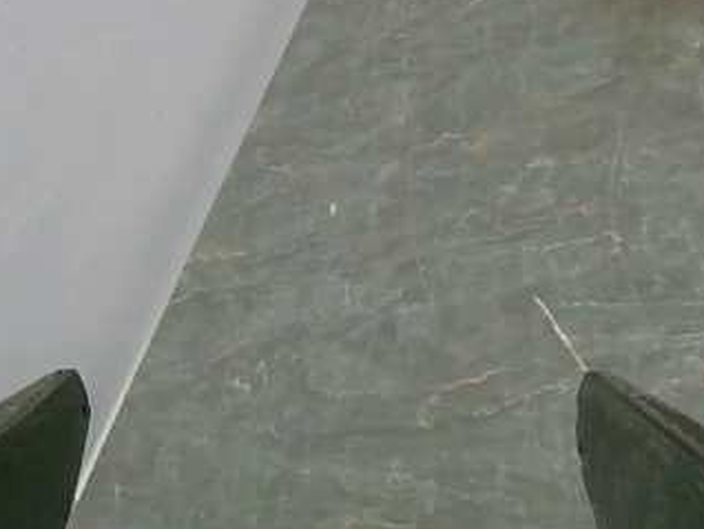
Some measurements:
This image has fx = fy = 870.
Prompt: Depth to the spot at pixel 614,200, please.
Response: roughly 511 mm

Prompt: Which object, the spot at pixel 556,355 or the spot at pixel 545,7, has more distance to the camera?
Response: the spot at pixel 545,7

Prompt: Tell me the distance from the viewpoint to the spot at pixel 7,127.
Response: roughly 705 mm

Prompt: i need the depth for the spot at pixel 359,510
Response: roughly 527 mm

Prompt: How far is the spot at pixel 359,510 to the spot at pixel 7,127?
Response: roughly 428 mm

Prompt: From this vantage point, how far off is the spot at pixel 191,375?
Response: roughly 682 mm

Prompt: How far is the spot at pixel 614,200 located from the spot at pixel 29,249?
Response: roughly 482 mm

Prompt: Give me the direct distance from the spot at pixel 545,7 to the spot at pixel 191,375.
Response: roughly 383 mm

